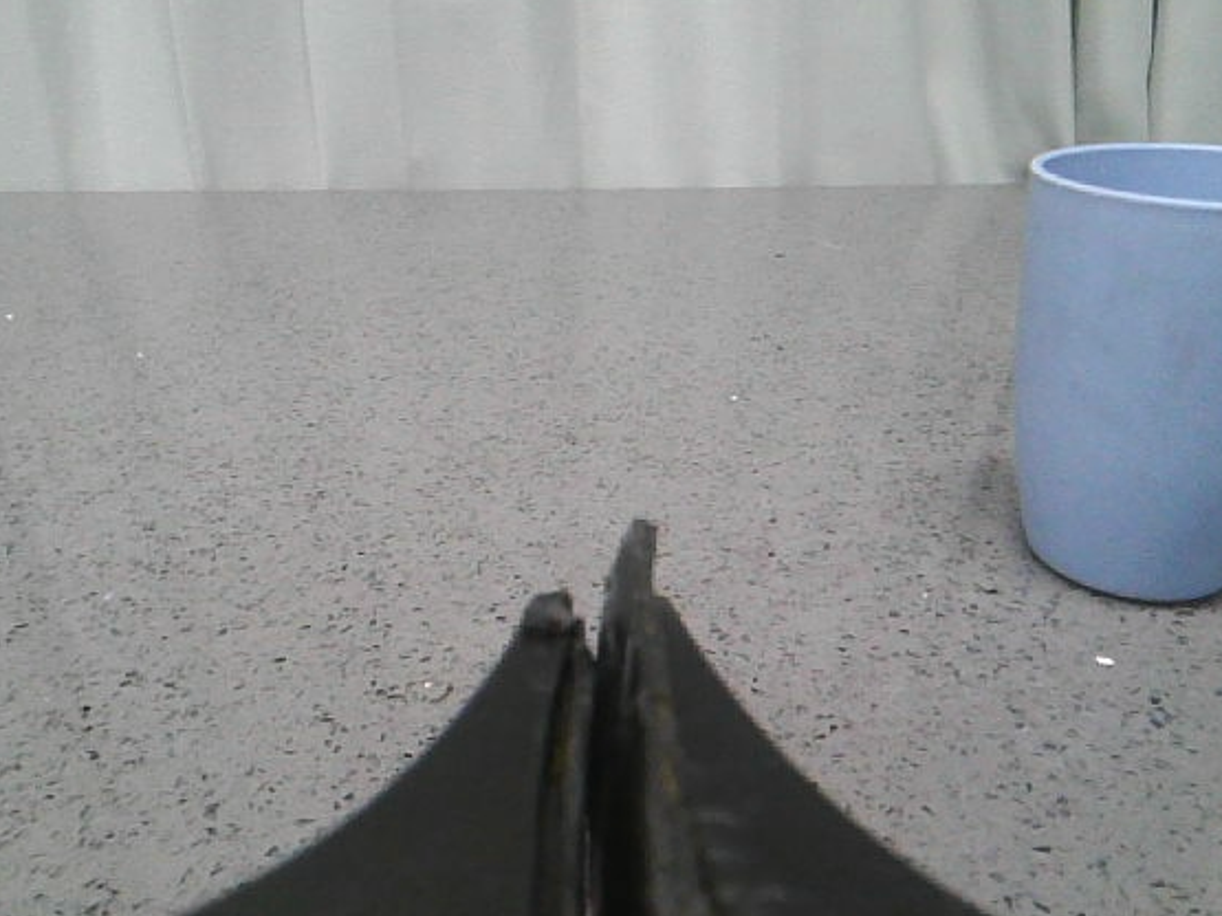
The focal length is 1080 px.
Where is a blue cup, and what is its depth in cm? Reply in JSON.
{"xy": [1165, 366], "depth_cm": 24.6}
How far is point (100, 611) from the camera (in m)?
0.284
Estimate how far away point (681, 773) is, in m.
0.080
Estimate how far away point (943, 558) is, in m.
0.302
